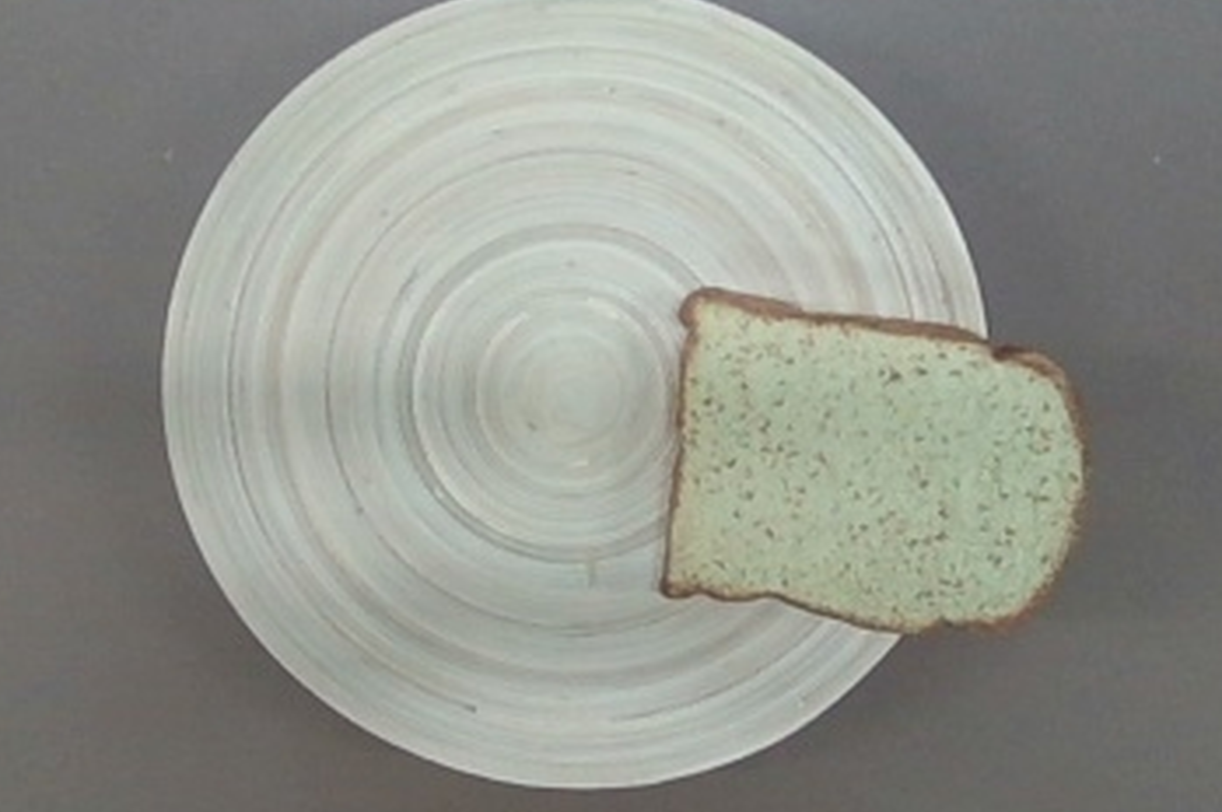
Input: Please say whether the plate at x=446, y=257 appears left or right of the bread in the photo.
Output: Left
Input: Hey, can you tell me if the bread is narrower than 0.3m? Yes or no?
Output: Yes
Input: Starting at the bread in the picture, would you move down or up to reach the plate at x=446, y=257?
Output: Up
